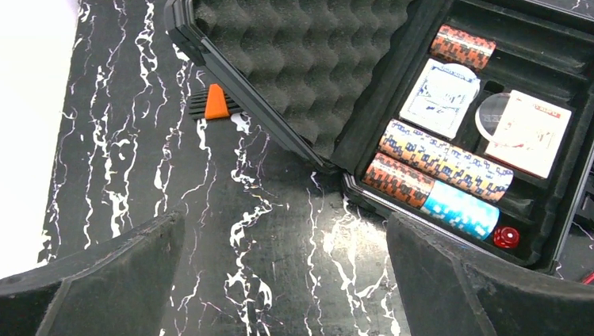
Query: Can you tell how far point (592, 85) is from the camera?
Options: 68.7cm | 39.0cm
Result: 39.0cm
Query: Would point (542, 57) be farther from the viewpoint than point (358, 121)?
Options: No | Yes
Result: Yes
Query: Estimate the camera's range to point (289, 296).
Options: 7.8cm | 80.1cm | 36.8cm | 16.9cm
Result: 36.8cm
Query: By what amount is point (79, 126) deeper than point (323, 280)?
Options: 72.2cm | 36.5cm | 9.4cm | 18.5cm
Result: 9.4cm
Query: Could you tell me how far apart point (358, 121) and point (542, 57) really are?
Options: 27.0cm | 55.9cm
Result: 27.0cm
Query: At what distance from the camera does point (461, 169) appear?
Options: 51.4cm | 73.5cm | 35.9cm
Result: 35.9cm
